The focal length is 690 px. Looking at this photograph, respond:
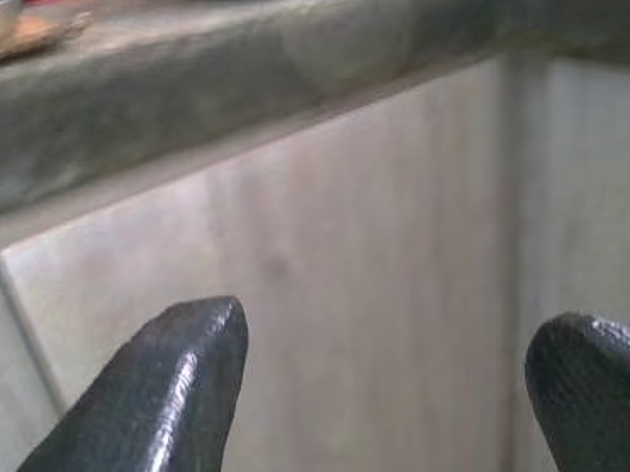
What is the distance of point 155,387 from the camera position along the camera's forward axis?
0.072 meters

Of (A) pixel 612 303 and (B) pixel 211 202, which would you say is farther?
(A) pixel 612 303

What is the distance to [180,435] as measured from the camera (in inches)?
2.65

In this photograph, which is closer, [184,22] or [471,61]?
[184,22]

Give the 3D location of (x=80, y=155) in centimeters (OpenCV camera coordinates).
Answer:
(-14.9, -5.1, 45.0)

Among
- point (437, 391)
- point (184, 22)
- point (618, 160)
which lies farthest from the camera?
point (437, 391)

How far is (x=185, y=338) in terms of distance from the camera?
0.082 m

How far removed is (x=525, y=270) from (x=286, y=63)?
0.390 m

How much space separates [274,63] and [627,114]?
313mm

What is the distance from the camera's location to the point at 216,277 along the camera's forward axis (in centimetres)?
54.3

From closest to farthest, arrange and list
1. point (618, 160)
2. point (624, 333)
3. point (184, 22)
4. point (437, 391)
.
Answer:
point (624, 333) → point (184, 22) → point (618, 160) → point (437, 391)

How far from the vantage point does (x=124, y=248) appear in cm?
48.8

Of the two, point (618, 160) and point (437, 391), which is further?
point (437, 391)

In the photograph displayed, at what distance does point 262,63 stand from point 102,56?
112mm

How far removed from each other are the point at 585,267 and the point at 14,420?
21.11 inches

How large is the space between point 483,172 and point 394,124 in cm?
13.8

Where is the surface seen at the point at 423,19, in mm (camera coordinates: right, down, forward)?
(90, -178, 576)

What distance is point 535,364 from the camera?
3.88 inches

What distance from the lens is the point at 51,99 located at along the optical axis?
42.9 cm

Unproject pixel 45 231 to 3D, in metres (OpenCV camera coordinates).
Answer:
(-0.174, -0.002, 0.453)

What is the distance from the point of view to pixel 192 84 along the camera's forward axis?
47.8cm

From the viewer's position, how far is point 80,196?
0.459 metres

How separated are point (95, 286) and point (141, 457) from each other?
0.444 m
